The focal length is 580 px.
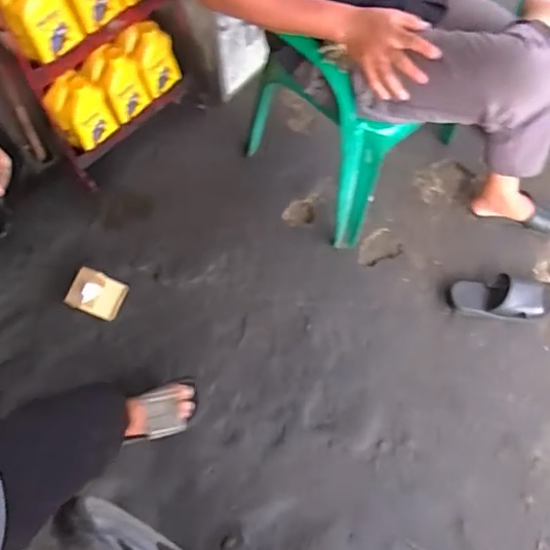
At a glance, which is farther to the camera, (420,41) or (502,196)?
(502,196)

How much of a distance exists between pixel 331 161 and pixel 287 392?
26.91 inches

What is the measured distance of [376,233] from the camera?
1.581 m

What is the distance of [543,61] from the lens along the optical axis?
851 millimetres

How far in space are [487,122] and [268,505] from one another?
36.11 inches

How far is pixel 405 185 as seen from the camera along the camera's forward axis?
1643mm

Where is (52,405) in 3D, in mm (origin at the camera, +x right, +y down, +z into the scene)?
(-310, 183, 832)

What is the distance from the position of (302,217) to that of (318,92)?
494 mm

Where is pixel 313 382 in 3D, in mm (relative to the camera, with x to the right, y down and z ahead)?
(94, 259, 1406)

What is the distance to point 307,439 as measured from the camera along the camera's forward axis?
4.472 feet

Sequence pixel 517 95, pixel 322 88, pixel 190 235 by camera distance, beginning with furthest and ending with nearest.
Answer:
pixel 190 235 > pixel 322 88 > pixel 517 95

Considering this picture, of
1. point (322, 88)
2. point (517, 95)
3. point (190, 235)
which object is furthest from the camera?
point (190, 235)

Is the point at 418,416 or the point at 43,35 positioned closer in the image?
the point at 43,35

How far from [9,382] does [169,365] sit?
1.202 ft

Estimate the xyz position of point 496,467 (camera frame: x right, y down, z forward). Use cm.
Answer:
(51.0, 44.4, 132.7)

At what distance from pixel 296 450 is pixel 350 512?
0.179 metres

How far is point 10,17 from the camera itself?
1.144 meters

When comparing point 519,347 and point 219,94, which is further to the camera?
point 219,94

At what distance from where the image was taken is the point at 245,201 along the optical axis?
62.31 inches

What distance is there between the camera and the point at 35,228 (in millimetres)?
1627

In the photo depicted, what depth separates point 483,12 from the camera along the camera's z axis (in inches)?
43.29

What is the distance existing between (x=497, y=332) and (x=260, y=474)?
2.196 feet

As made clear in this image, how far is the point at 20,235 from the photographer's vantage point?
1.622 m
